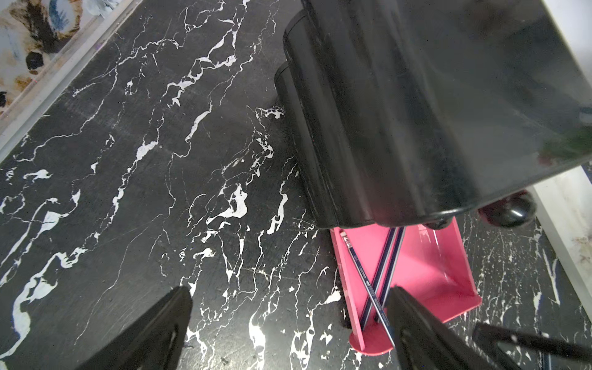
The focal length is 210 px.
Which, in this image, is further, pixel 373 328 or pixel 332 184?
pixel 373 328

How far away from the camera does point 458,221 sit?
0.324 meters

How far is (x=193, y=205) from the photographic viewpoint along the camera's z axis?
244mm

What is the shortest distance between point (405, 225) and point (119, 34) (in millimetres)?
384

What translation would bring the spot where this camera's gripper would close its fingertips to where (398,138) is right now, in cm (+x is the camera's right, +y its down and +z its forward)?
(6.2, -7.4, 2.3)

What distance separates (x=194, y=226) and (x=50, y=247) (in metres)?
0.133

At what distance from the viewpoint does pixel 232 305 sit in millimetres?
230

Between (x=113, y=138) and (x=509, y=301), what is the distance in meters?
0.582

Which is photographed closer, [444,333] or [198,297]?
[444,333]

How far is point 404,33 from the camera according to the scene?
0.120m

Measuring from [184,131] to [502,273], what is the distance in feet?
1.654

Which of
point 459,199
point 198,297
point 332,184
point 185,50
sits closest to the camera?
point 459,199

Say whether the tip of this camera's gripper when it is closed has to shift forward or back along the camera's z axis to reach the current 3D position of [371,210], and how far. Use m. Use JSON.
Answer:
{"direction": "forward", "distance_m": 0.052}

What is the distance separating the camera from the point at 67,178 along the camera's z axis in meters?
0.222

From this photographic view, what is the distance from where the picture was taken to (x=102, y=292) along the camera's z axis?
0.680ft

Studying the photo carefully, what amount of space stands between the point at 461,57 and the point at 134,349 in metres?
0.197

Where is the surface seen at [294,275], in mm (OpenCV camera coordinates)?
(6, 107, 252)

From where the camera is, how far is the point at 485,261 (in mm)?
318

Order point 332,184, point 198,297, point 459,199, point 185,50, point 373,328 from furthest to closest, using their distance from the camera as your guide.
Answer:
point 185,50
point 373,328
point 198,297
point 332,184
point 459,199

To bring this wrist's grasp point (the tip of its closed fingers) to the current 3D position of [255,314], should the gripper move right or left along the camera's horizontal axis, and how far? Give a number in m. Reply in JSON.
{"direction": "left", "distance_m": 0.039}

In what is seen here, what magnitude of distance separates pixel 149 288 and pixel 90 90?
8.97 inches

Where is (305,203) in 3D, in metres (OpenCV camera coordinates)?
(0.020, 0.027, 0.275)

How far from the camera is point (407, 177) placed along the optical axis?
0.378 feet

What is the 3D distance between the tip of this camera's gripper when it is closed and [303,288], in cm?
17.2

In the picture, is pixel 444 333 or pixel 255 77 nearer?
pixel 444 333

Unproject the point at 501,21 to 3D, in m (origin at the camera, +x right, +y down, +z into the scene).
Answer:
(0.141, -0.099, 0.137)

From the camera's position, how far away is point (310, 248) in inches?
10.36
